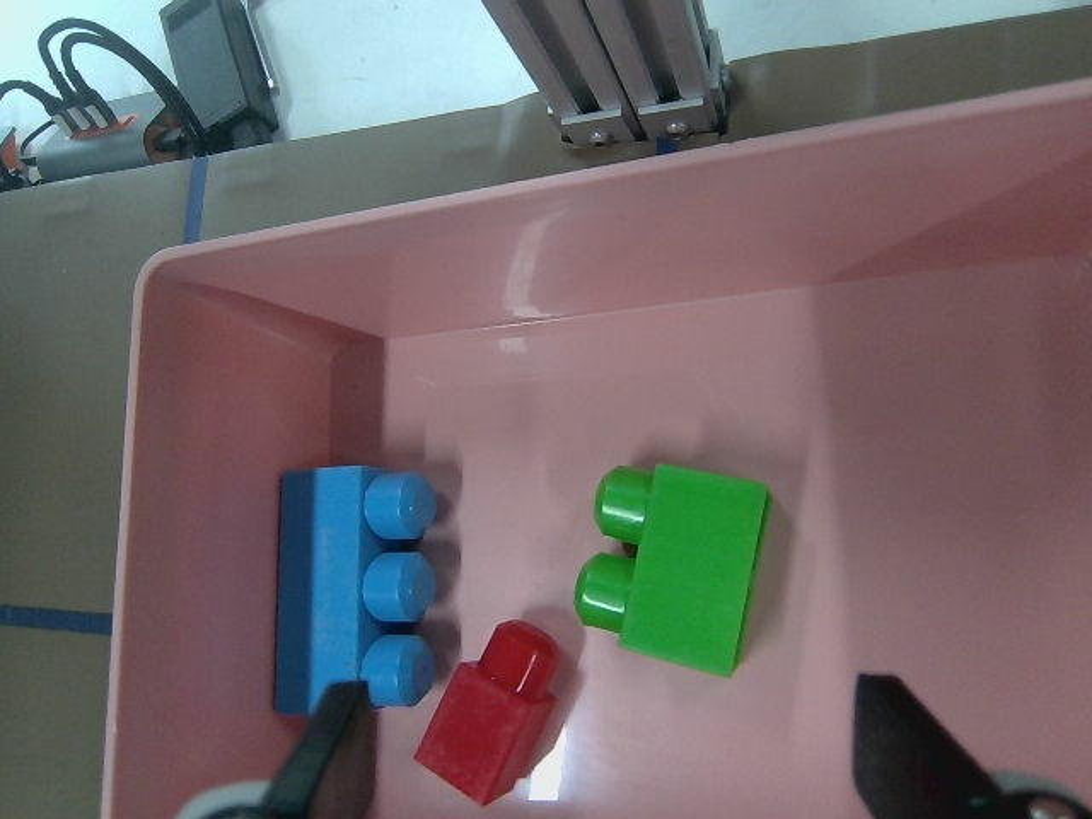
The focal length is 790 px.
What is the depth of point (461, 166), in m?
0.358
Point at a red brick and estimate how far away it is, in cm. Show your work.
Pixel: (495, 714)
Edges: (457, 789), (537, 629)
Size in pixels = √((537 − 457)² + (789 − 629)²) = 179 px
Actual size ≈ 6.2 cm
Distance from the camera = focal length × actual size / size in pixels = 790 × 6.2 / 179 = 27.4 cm
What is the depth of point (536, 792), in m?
0.302
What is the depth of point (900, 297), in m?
0.284
